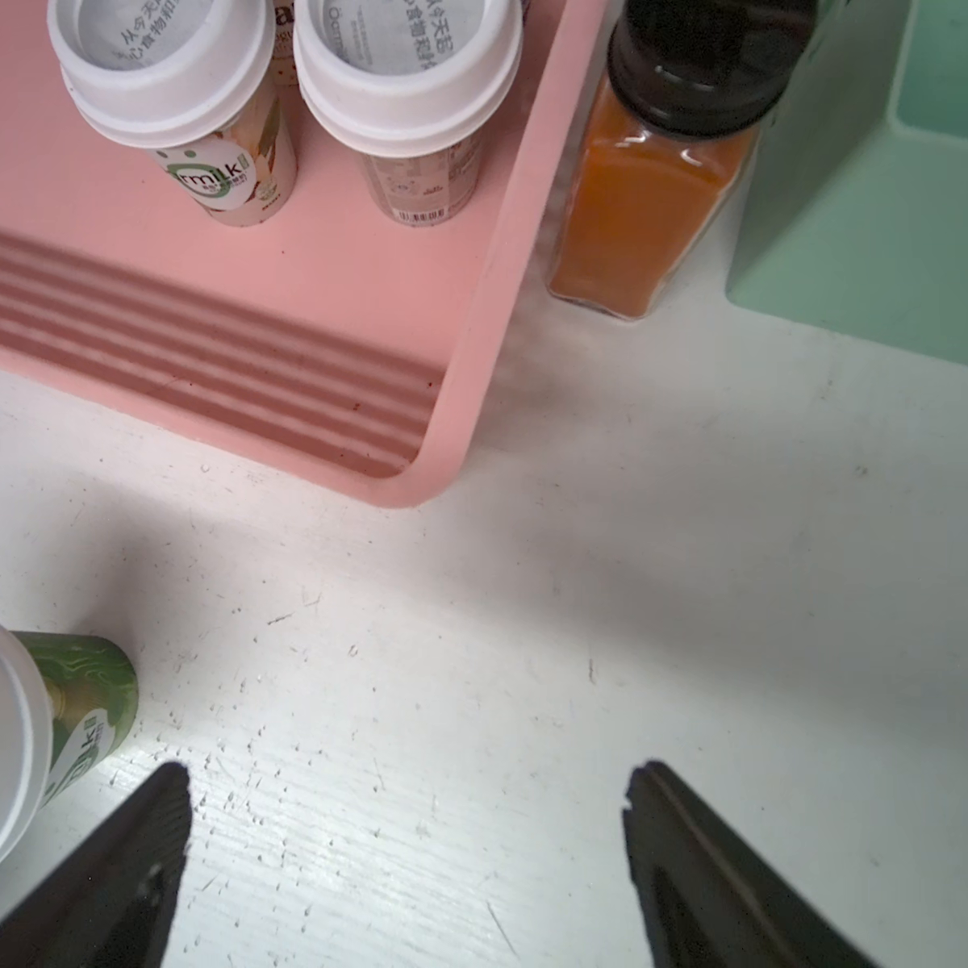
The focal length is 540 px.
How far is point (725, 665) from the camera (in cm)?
19.9
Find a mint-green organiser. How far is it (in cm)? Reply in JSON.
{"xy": [961, 213], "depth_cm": 14.7}
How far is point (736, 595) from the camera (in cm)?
20.2
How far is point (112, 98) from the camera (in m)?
0.168
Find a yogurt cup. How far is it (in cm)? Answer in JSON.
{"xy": [165, 65], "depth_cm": 16.2}
